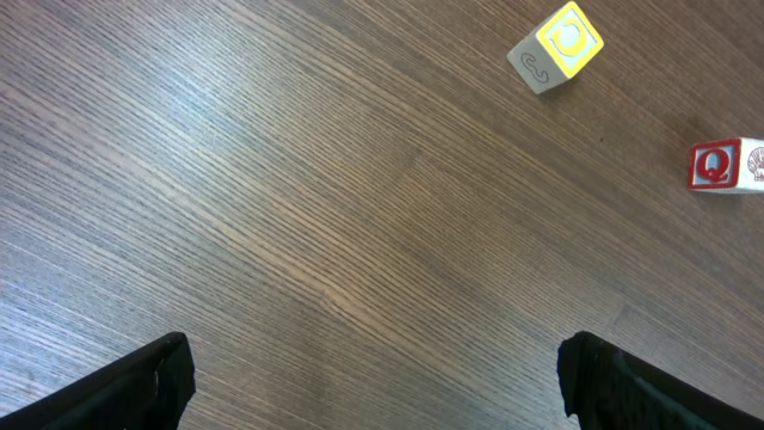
Check whether the red-faced cube seen at [728, 160] sits less than 12 cm away from the jaw tips. Return JSON.
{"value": false}

The letter-A cube seen at [550, 55] is on the left or the right of the end effector? Return JSON.
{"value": "right"}

Camera frame question: should the TCP go up or down to point at the letter-A cube seen at [550, 55]? Return JSON.
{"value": "up"}

Looking at this photo, what's the depth of the letter-A cube seen at [550, 55] in centimeters? Return JSON.
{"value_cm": 20}

